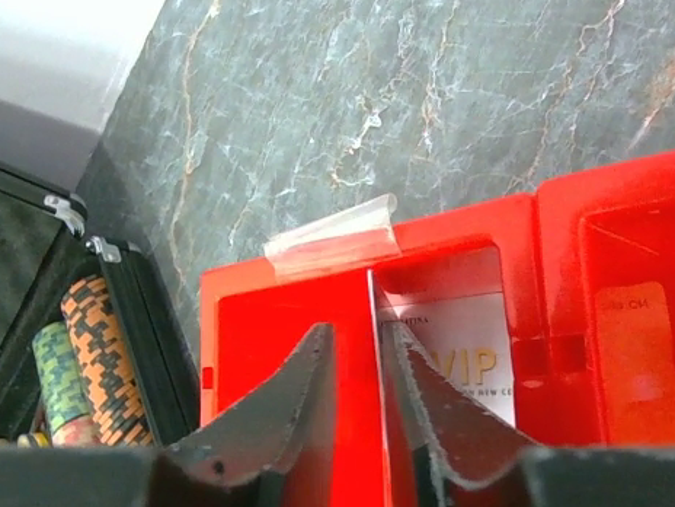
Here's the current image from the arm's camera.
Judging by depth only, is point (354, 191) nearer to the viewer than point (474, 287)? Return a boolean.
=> False
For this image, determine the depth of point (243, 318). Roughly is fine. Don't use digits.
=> Twenty-one centimetres.
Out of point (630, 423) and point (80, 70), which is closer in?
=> Point (630, 423).
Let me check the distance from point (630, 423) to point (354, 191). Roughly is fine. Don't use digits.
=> Eighteen centimetres.
